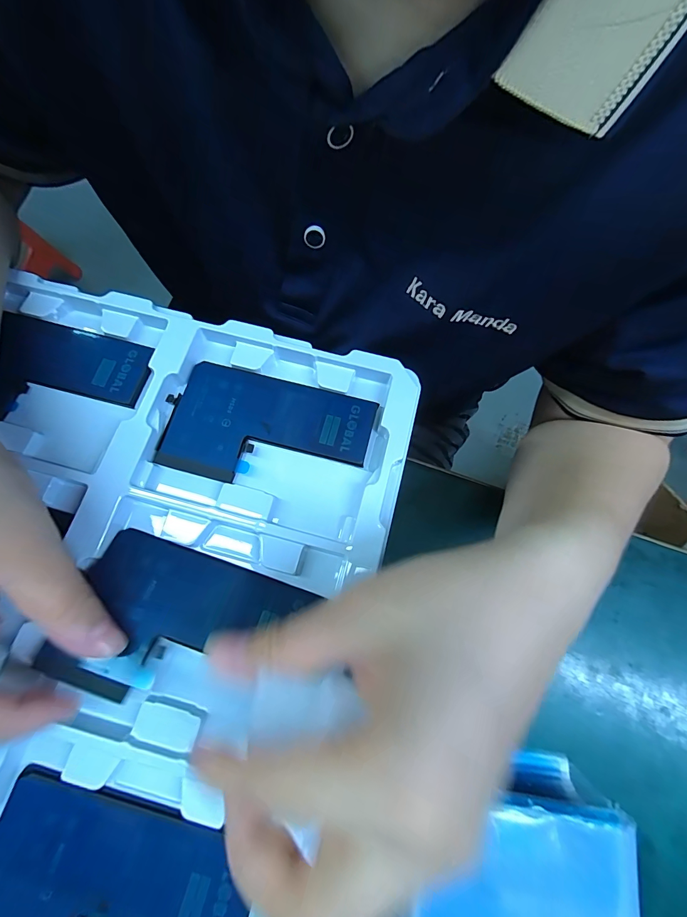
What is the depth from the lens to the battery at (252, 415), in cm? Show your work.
Edge pixels: (171, 413), (364, 459)
Physical size across the line of sight ≈ 11.1 cm
Size in pixels = √((364 − 171)² + (459 − 413)²) = 198 px
Focal length ≈ 360 px
Depth = focal length × physical size ÷ size in pixels = 360 × 11.1 ÷ 198 = 20.2 cm
